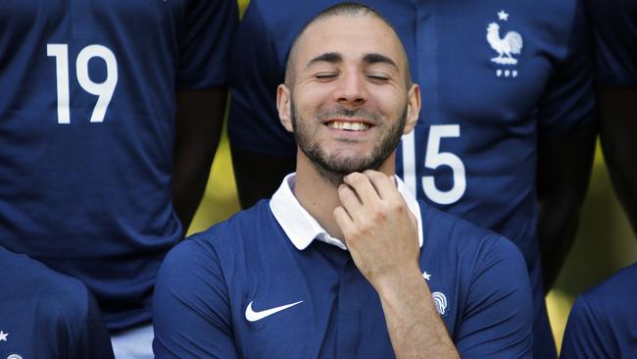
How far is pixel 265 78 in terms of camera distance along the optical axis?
295 inches

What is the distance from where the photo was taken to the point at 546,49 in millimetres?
7379

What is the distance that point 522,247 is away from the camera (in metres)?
7.29

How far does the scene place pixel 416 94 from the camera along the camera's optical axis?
6.61 metres

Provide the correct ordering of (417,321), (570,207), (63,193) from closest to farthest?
(417,321), (63,193), (570,207)

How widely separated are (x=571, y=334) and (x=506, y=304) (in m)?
0.23

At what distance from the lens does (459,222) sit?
6.32m

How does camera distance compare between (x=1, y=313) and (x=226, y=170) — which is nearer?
(x=1, y=313)

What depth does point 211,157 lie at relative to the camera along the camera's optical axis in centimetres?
770

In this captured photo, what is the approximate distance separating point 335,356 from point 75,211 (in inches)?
45.2

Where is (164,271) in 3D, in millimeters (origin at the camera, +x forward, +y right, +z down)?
(5977, -319, 189)

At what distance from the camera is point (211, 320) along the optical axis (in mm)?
5812

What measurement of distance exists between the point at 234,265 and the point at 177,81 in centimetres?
153

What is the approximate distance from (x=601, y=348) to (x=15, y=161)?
150 cm

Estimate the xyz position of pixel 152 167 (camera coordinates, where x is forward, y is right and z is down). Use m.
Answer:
(6.92, -0.40, -0.03)

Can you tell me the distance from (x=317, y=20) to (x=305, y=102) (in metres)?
0.36

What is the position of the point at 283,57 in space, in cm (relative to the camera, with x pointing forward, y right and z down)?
(729, -9, -31)

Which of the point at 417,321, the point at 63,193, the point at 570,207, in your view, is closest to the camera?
the point at 417,321

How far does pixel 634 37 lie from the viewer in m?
7.50

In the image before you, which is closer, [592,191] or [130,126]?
[130,126]

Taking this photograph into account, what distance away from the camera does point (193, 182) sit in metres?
7.68

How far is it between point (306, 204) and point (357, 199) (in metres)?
0.35

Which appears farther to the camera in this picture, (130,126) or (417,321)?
(130,126)
